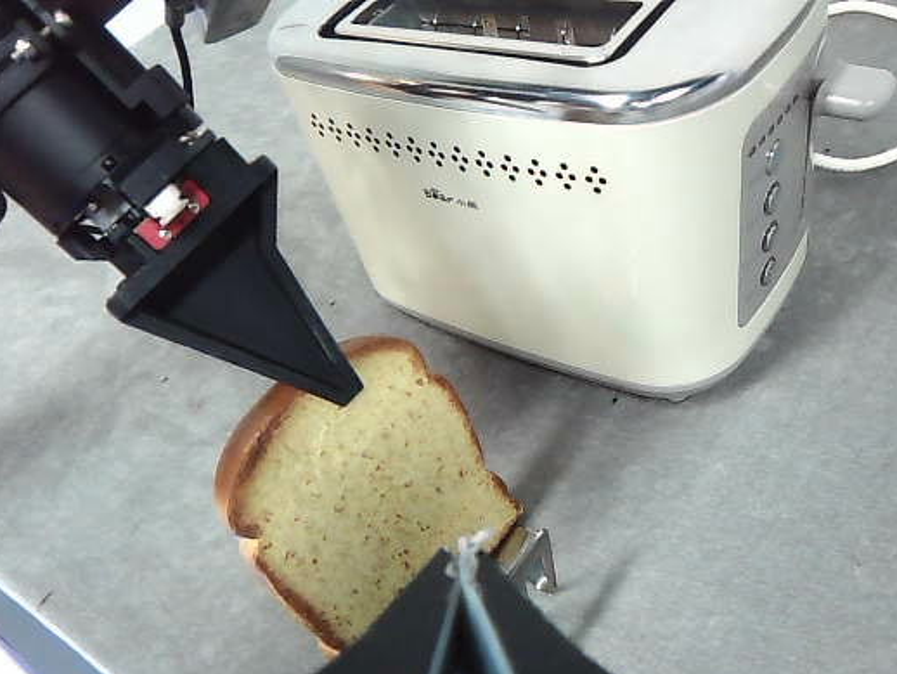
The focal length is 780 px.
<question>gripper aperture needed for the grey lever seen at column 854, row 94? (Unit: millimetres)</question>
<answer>About 27 mm.</answer>
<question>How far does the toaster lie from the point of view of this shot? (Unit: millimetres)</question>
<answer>About 312 mm.</answer>
